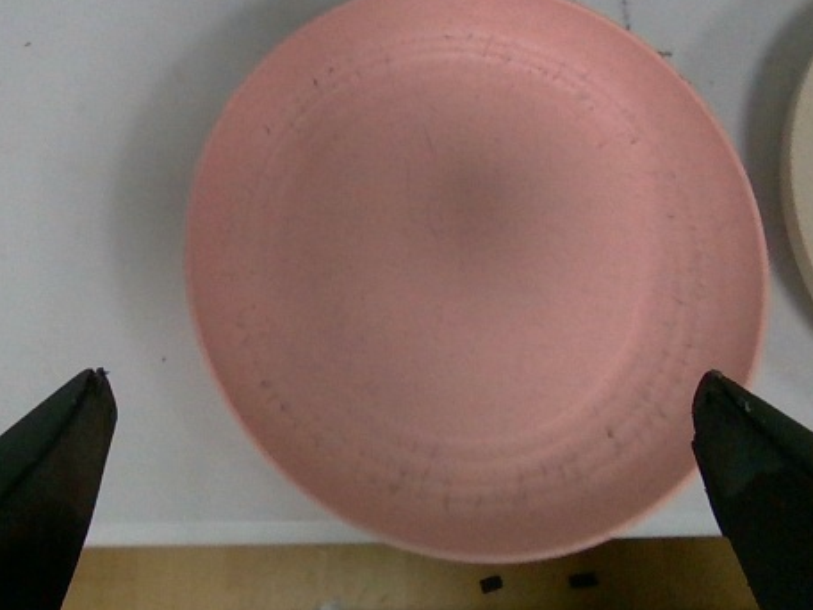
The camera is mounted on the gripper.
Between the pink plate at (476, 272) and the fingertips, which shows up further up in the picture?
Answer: The pink plate at (476, 272).
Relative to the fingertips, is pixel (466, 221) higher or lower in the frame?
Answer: Higher.
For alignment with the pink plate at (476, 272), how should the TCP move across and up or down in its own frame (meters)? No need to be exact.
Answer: 0.05 m right, 0.10 m down.
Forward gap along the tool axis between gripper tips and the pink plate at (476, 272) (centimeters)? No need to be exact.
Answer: 17 cm.
